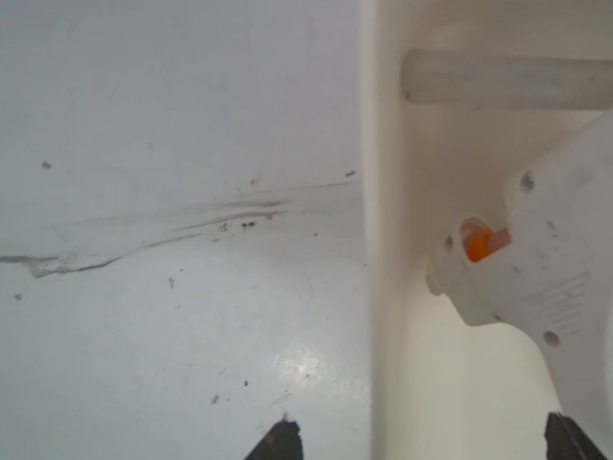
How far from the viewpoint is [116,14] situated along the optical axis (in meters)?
0.14

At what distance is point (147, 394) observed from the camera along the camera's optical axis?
16.8 centimetres

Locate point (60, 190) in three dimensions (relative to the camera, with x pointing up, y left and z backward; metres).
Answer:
(0.013, 0.080, -0.161)

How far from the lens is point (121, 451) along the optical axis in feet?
0.57

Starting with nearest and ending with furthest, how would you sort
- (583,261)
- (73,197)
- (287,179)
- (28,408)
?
(583,261) < (287,179) < (73,197) < (28,408)

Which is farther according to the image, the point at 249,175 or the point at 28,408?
the point at 28,408

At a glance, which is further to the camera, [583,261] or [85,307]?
[85,307]

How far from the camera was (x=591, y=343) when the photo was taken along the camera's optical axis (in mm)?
74

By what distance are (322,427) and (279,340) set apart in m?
0.04

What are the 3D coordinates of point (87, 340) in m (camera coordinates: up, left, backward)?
(-0.037, 0.075, -0.170)

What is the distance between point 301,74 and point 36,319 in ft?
0.42

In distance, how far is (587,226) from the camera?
0.07m

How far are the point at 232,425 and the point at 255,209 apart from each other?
7.9cm

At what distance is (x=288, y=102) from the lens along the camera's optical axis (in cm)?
13.5

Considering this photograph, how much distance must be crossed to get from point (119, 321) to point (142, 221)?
3.7cm

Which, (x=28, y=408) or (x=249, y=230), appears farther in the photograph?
(x=28, y=408)

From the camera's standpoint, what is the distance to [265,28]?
0.13 meters

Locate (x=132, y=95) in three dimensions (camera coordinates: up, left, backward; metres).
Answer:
(0.042, 0.055, -0.148)

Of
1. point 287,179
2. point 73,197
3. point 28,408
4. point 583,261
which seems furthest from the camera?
point 28,408

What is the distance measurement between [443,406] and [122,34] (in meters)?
0.16

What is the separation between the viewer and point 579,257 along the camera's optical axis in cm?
7.3

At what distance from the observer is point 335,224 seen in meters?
0.14

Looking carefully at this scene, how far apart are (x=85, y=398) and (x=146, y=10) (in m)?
0.13
